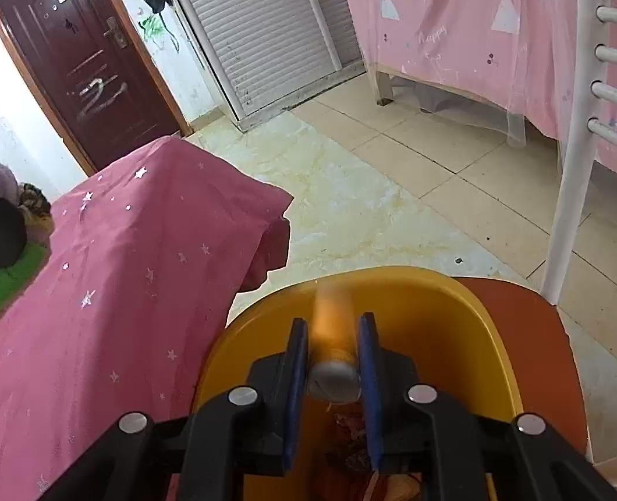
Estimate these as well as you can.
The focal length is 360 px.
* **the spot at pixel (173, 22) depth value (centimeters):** 185.8
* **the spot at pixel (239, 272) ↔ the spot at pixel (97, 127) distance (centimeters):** 266.2
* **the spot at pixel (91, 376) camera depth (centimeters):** 14.3
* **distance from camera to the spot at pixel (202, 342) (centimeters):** 24.8
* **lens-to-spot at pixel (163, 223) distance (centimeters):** 24.7
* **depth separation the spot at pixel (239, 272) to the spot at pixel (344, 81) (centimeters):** 189.0
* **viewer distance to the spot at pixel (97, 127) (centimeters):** 226.6
